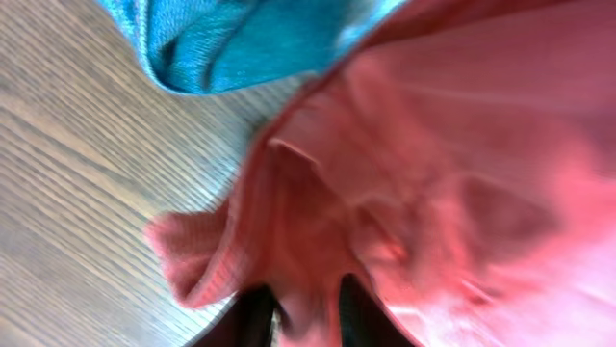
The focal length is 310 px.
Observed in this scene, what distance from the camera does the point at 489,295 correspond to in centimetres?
11.0

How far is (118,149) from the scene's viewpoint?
0.429 feet

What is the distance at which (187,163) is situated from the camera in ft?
0.41

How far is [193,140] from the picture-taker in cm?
11.9

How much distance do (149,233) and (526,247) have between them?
0.504ft

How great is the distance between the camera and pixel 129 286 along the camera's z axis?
0.566 feet

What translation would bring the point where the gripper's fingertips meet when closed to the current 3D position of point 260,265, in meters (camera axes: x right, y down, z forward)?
(-0.014, -0.005, 0.002)

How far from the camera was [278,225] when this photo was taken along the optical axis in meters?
0.11

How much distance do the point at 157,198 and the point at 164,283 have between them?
0.05 metres

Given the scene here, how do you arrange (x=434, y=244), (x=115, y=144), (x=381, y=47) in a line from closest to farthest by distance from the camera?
(x=381, y=47), (x=434, y=244), (x=115, y=144)

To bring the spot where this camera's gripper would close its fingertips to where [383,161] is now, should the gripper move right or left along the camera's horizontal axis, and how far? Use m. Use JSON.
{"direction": "right", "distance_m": 0.025}

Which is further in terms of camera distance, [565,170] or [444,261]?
[444,261]

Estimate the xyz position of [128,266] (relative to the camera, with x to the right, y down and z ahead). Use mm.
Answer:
(-96, 49, 165)

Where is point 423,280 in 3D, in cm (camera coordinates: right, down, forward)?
(4.2, 3.9, 11.4)

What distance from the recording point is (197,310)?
0.17 meters

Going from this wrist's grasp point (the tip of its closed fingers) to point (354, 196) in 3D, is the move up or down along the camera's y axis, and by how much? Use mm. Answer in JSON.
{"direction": "up", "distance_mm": 26}

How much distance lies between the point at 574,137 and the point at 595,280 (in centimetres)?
5.0

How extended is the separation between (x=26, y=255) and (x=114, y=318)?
0.06m

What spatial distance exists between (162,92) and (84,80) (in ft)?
0.12

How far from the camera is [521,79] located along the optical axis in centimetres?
8.0

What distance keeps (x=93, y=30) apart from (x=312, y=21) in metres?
0.09

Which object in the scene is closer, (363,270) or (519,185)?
(519,185)

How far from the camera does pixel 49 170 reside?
147mm

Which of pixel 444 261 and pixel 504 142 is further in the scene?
pixel 444 261

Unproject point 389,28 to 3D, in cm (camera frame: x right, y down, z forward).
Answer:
(2.1, -3.9, 8.4)

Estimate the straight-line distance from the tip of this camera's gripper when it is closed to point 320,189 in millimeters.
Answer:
33

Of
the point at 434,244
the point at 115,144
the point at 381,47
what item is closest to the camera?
the point at 381,47
